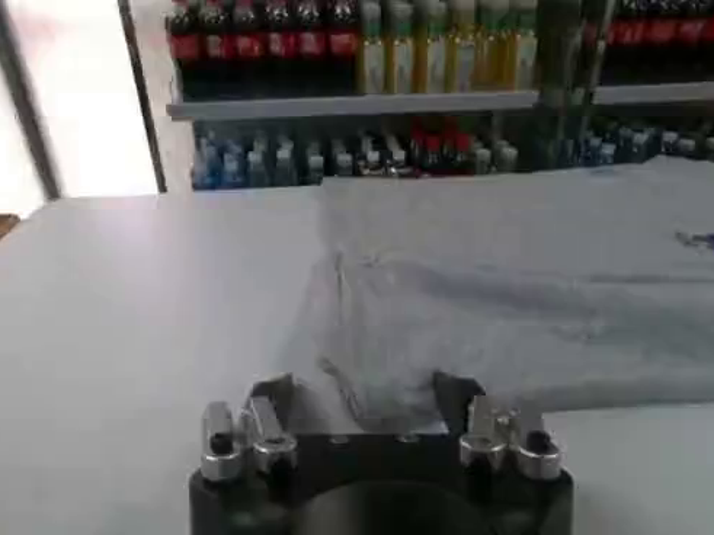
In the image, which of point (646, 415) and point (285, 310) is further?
point (285, 310)

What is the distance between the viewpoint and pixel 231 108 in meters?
1.108

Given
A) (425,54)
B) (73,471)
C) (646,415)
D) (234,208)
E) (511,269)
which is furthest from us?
(425,54)

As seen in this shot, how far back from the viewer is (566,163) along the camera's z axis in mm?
1178

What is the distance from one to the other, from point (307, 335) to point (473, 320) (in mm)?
95

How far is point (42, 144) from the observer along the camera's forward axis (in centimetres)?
169.8

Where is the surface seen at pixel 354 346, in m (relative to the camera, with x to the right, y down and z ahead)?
(-0.002, 0.042, 0.254)

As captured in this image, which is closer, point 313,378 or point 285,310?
point 313,378

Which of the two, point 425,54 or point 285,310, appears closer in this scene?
point 285,310

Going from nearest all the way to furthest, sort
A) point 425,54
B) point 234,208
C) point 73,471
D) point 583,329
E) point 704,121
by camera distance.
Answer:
point 73,471
point 583,329
point 234,208
point 425,54
point 704,121

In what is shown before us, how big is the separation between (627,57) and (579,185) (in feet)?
3.223

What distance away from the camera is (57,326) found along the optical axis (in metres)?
0.273

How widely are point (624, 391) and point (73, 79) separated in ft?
6.307

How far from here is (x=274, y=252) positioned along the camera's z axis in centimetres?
34.9

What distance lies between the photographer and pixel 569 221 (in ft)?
1.284

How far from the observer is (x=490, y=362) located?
24.7cm

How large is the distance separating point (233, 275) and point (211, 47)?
3.054 ft

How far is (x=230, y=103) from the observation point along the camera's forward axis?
1.102 m

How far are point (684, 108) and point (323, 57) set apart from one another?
1.080 metres

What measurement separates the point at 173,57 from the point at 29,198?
1148 mm

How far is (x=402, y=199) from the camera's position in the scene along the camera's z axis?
428 mm

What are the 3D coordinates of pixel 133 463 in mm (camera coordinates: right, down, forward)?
(-93, 81, 193)

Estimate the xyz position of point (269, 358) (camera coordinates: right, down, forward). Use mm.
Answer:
(-46, 48, 250)
